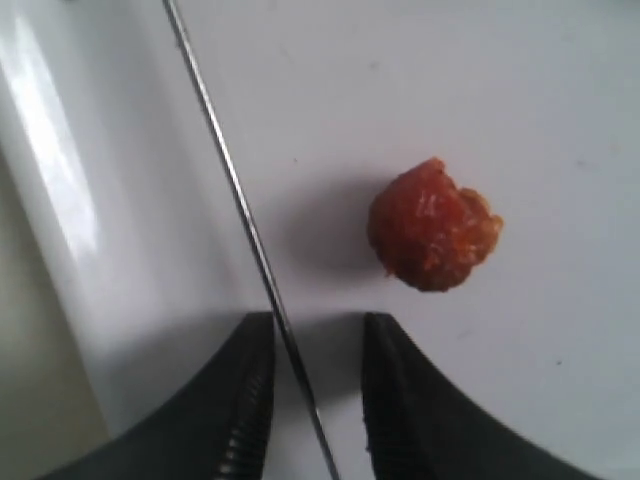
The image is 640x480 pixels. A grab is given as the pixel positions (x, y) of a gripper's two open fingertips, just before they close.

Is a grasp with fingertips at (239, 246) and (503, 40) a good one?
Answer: No

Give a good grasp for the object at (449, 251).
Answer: [[344, 147], [492, 279]]

